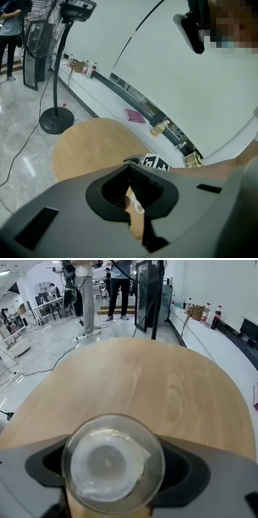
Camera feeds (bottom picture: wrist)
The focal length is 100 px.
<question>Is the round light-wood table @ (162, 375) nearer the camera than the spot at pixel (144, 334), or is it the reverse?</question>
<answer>the round light-wood table @ (162, 375)</answer>
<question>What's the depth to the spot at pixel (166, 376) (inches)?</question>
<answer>approximately 8.0 in</answer>
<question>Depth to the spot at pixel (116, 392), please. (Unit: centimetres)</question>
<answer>approximately 17.5 cm</answer>
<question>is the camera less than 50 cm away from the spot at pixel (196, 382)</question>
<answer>yes</answer>
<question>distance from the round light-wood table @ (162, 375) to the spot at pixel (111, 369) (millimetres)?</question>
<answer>approximately 113 mm</answer>
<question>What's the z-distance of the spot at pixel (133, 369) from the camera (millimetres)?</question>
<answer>approximately 213 mm</answer>
